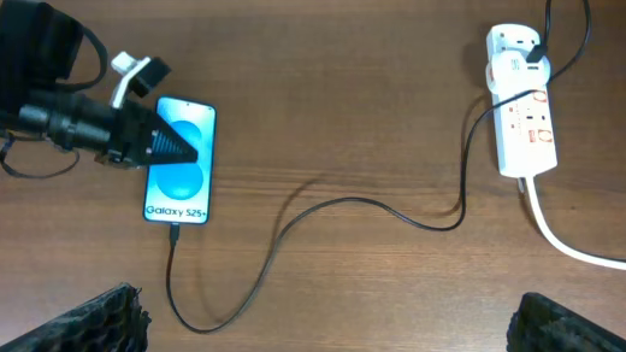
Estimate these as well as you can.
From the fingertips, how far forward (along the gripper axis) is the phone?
Roughly 35.5 cm
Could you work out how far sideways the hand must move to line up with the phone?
Left by 19.2 cm
